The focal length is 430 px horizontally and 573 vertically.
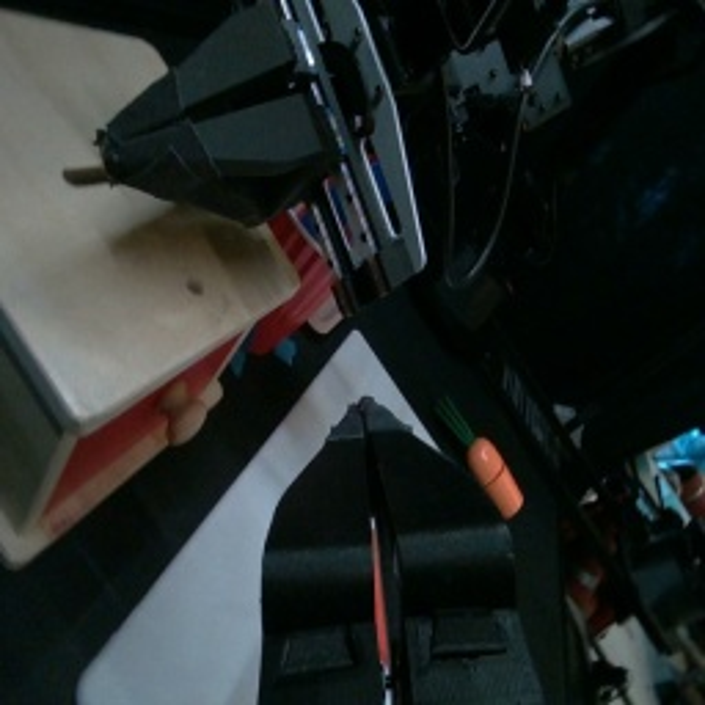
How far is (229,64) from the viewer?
152 millimetres

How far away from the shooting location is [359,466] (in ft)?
0.327

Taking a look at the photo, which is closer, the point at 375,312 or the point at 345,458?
the point at 345,458

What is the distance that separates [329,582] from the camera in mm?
71

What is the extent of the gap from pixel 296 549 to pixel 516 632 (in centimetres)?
3.8

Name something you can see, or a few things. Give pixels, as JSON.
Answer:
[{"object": "wooden box", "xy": [97, 262]}]

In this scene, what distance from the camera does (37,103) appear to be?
152 millimetres

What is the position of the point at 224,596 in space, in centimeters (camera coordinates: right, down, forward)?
(-7.3, 10.4, 24.3)

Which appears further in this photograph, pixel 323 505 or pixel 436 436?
pixel 436 436

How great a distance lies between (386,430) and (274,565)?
0.174 feet

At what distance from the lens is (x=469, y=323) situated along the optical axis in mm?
630

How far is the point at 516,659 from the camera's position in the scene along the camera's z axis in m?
0.067

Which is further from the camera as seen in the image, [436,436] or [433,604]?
[436,436]

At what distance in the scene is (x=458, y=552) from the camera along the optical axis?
72 millimetres

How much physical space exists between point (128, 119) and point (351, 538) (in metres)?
0.132

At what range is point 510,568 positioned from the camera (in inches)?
2.79

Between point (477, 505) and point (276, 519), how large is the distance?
38mm

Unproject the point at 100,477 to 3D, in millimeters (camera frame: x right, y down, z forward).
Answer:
(-130, 48, 220)
